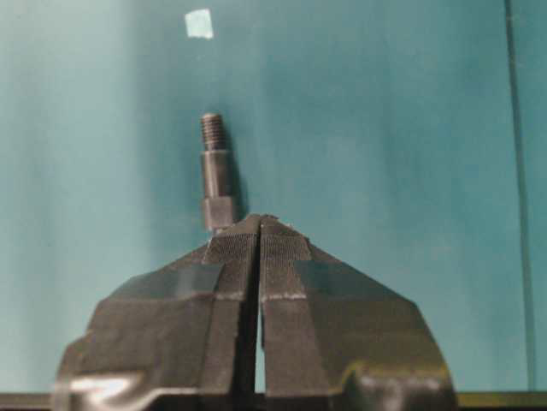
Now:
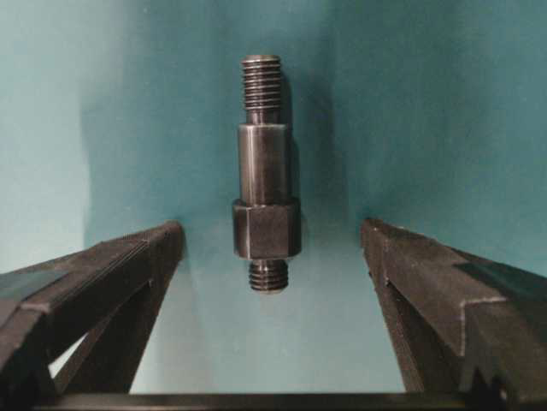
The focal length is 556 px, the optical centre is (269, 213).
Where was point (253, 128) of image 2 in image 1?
[208, 152]
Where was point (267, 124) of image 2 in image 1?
[216, 150]
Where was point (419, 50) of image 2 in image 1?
[301, 105]
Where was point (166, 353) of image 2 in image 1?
hidden
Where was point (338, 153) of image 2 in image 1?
[262, 167]
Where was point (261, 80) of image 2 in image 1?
[210, 127]
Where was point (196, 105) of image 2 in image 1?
[176, 145]
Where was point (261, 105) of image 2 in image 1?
[212, 140]
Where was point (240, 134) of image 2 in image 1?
[202, 157]
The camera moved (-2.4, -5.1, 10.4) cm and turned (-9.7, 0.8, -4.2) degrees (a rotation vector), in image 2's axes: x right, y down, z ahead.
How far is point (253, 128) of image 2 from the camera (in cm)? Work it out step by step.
Same point in image 1: (208, 152)
Lens distortion: small
Corrected for the turn = (208, 152) rotated by (9.7, -0.8, 4.2) degrees = (206, 49)
Disparity in y = 49 - 128 = -79 px
Pixels from centre = 49 - 213 = -164 px
Depth = (focal length × move down - pixels from centre × move ahead) / disparity = (556 × (-5.1) - (-164) × 10.4) / (-79) = (-2835.6 - (-1705.6)) / (-79) = -1130 / (-79) = 14.3 cm
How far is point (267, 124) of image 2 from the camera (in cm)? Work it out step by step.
Same point in image 1: (216, 150)
Lens distortion: small
Corrected for the turn = (216, 150) rotated by (9.7, -0.8, 4.2) degrees = (215, 48)
Disparity in y = 48 - 124 = -76 px
Pixels from centre = 48 - 213 = -165 px
Depth = (focal length × move down - pixels from centre × move ahead) / disparity = (556 × (-5.1) - (-165) × 10.4) / (-76) = (-2835.6 - (-1716)) / (-76) = -1119.6 / (-76) = 14.7 cm
